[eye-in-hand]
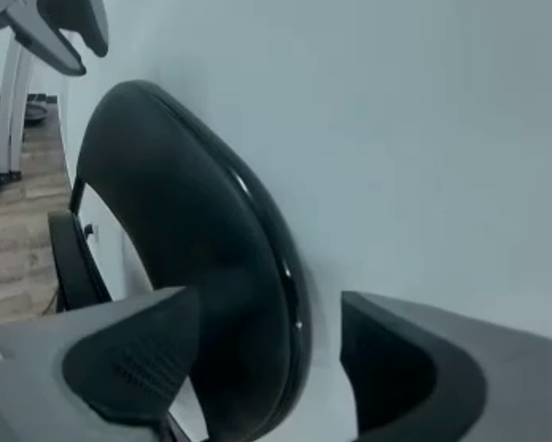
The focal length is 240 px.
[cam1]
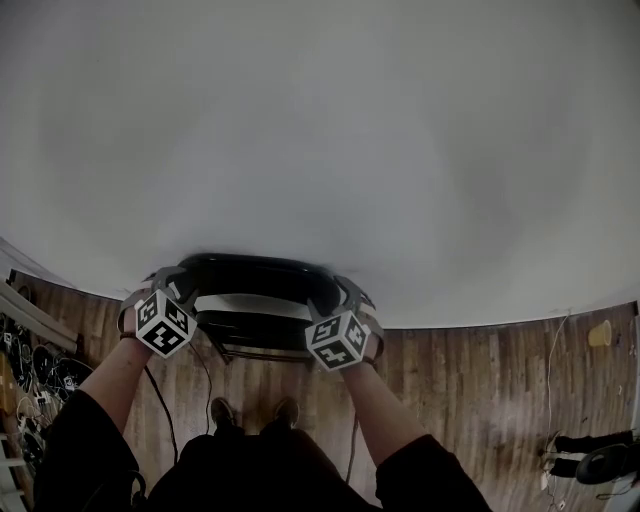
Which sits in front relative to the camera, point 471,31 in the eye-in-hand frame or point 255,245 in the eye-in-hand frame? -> point 471,31 in the eye-in-hand frame
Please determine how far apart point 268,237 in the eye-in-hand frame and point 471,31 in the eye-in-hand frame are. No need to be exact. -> 141 millimeters
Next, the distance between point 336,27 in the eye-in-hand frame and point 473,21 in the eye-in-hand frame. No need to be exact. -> 68 millimeters
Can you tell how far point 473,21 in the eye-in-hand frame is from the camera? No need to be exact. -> 61 millimeters
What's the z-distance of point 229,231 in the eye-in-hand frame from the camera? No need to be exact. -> 141 millimeters
